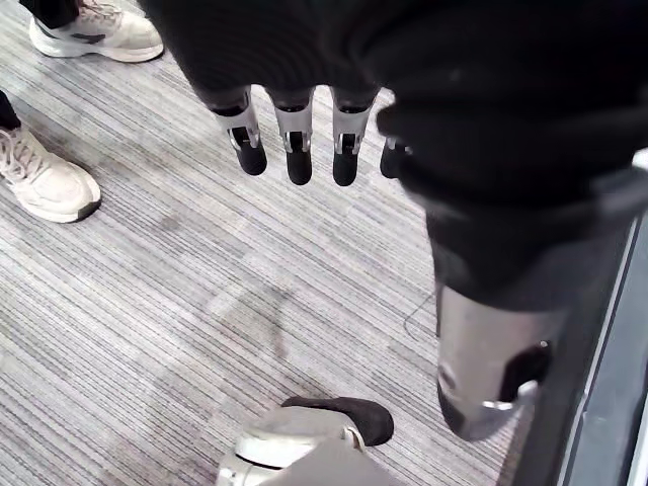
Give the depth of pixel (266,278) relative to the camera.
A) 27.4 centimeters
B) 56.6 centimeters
B
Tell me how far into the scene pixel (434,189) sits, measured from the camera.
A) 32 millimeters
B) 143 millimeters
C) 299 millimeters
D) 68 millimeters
D
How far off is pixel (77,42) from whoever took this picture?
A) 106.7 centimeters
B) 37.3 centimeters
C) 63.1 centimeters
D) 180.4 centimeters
C
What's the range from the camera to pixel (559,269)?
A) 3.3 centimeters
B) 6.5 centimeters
B
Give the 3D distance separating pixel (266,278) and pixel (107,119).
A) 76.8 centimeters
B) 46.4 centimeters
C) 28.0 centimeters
B
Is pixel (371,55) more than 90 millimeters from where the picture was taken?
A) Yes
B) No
B
